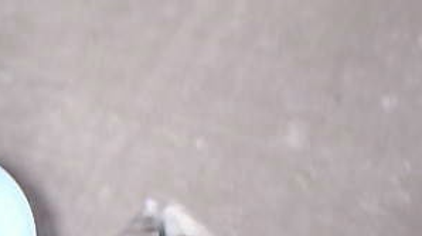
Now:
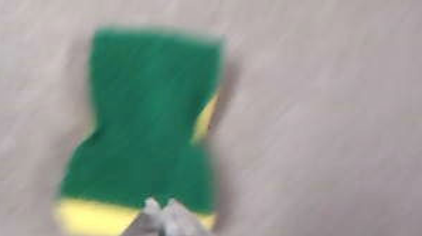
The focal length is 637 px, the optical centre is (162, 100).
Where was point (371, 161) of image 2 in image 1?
out of view
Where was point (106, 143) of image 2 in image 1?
out of view
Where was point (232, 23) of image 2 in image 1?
out of view
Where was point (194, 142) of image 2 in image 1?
out of view
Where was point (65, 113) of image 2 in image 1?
out of view
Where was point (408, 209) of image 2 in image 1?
out of view
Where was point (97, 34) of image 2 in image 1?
out of view
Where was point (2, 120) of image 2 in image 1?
out of view
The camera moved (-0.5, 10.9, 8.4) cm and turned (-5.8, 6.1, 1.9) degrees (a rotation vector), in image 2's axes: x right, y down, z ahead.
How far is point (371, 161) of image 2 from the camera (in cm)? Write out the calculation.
Match in image 1: out of view, so can't triangulate
Estimated depth ≈ 32.1 cm
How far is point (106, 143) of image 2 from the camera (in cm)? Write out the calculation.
Match in image 1: out of view, so can't triangulate
Estimated depth ≈ 28.8 cm
